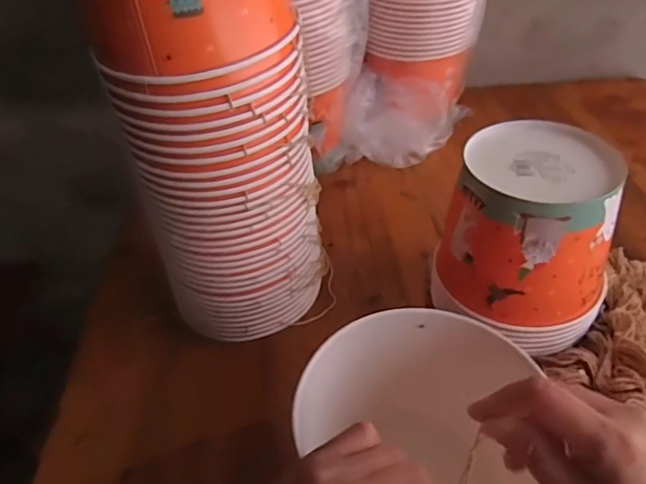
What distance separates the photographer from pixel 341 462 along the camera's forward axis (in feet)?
0.935

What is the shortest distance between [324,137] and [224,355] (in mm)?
329

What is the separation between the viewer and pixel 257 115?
388 mm

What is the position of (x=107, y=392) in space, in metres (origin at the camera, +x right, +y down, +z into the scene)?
(-0.212, 0.147, 0.515)

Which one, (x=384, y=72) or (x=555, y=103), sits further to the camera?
(x=555, y=103)

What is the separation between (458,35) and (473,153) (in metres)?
0.307

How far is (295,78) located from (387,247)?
0.280 m

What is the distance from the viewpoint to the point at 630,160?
738mm

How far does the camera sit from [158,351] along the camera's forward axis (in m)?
0.496

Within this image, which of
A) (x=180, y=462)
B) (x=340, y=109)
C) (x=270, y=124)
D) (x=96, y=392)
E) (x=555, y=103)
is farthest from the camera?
(x=555, y=103)

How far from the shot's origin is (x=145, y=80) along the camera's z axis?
1.178 ft

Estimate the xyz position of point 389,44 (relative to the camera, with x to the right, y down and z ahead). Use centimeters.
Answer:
(9.1, -26.9, 70.9)

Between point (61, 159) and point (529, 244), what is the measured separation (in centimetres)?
103.4

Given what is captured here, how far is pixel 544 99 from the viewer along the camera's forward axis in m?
0.897

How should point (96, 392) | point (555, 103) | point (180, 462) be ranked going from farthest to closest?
point (555, 103), point (96, 392), point (180, 462)

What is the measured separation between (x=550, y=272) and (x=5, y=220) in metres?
1.023

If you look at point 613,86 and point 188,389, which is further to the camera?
point 613,86

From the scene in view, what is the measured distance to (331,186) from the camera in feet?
2.343

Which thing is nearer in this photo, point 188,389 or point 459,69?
point 188,389

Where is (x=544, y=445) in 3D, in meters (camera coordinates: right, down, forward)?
(0.115, 0.105, 0.281)

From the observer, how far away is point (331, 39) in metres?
0.611

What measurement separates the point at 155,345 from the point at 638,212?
576mm

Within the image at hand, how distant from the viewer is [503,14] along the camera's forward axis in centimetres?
84.9
